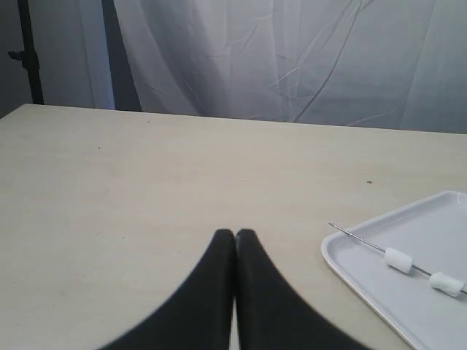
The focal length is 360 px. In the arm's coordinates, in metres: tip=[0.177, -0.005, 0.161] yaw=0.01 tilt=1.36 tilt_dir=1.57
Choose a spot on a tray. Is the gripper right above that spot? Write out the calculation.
Tray: at (427, 229)
Spot straight below the gripper: below the picture
Error right in the picture ~ 0.241 m
Error up in the picture ~ 0.233 m
Picture right, in the arm's axes = (cos(yaw), sin(yaw)) = (cos(0.01), sin(0.01)) = (1.000, 0.010)
Picture up, in the arm's axes = (-sin(yaw), cos(yaw)) = (-0.010, 1.000)
Move = error right * picture right + error up * picture up = 0.241 * (1.000, 0.010) + 0.233 * (-0.010, 1.000) = (0.239, 0.235) m
Target = tip + move = (0.177, -0.005) + (0.239, 0.235) = (0.416, 0.230) m
Length of the move = sqrt(0.239**2 + 0.235**2) = 0.335 m
Lined up (within 0.02 m)? 0.335 >= 0.02, so no
